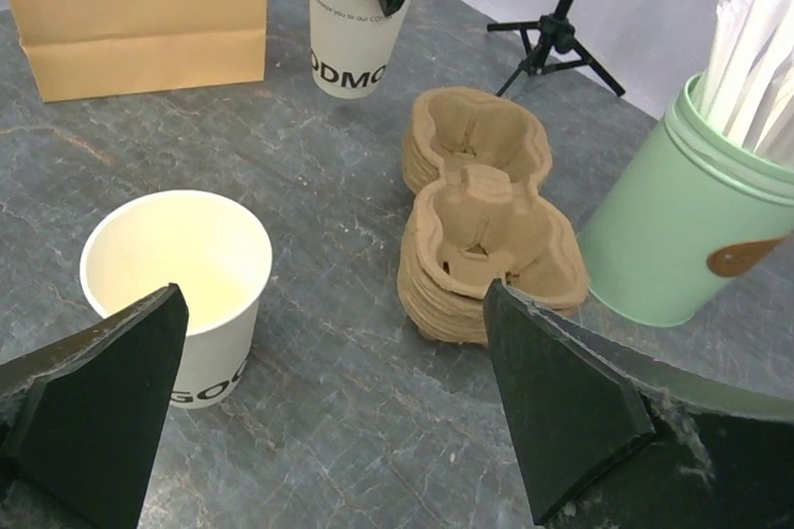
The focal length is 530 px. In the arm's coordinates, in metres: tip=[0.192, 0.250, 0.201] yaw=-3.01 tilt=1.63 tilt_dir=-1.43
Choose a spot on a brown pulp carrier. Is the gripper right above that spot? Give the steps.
Brown pulp carrier: at (478, 235)
Going straight down, the gripper lands at: (292, 500)
Error right in the image ~ 0.116 m
Error up in the image ~ 0.160 m
Image right, in the arm's axes = (cos(yaw), sin(yaw)) = (cos(-3.01), sin(-3.01)) = (-0.991, -0.131)
Image up, in the arm's axes = (-sin(yaw), cos(yaw)) = (0.131, -0.991)
Move = error right * image right + error up * image up = 0.116 * (-0.991, -0.131) + 0.160 * (0.131, -0.991) = (-0.094, -0.174) m
New position = tip + move = (0.192, 0.250) + (-0.094, -0.174) = (0.098, 0.076) m
Length of the move = sqrt((-0.094)**2 + (-0.174)**2) = 0.198 m
Lined up (within 0.02 m)? 0.198 >= 0.02, so no
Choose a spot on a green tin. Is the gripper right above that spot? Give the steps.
Green tin: at (680, 235)
Going straight down, the gripper lands at: (292, 500)
Error right in the image ~ 0.240 m
Error up in the image ~ 0.145 m
Image right, in the arm's axes = (cos(yaw), sin(yaw)) = (cos(-3.01), sin(-3.01)) = (-0.991, -0.131)
Image up, in the arm's axes = (-sin(yaw), cos(yaw)) = (0.131, -0.991)
Move = error right * image right + error up * image up = 0.240 * (-0.991, -0.131) + 0.145 * (0.131, -0.991) = (-0.219, -0.175) m
New position = tip + move = (0.192, 0.250) + (-0.219, -0.175) = (-0.027, 0.075) m
Length of the move = sqrt((-0.219)**2 + (-0.175)**2) = 0.280 m
Lined up (within 0.02 m)? 0.280 >= 0.02, so no
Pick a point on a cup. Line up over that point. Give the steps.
Cup: at (191, 272)
Going straight down, the gripper lands at: (292, 500)
Error right in the image ~ -0.064 m
Error up in the image ~ 0.087 m
Image right, in the arm's axes = (cos(yaw), sin(yaw)) = (cos(-3.01), sin(-3.01)) = (-0.991, -0.131)
Image up, in the arm's axes = (-sin(yaw), cos(yaw)) = (0.131, -0.991)
Move = error right * image right + error up * image up = -0.064 * (-0.991, -0.131) + 0.087 * (0.131, -0.991) = (0.075, -0.078) m
New position = tip + move = (0.192, 0.250) + (0.075, -0.078) = (0.267, 0.172) m
Length of the move = sqrt(0.075**2 + (-0.078)**2) = 0.108 m
Lined up before moving (within 0.02 m)? 0.108 >= 0.02, so no
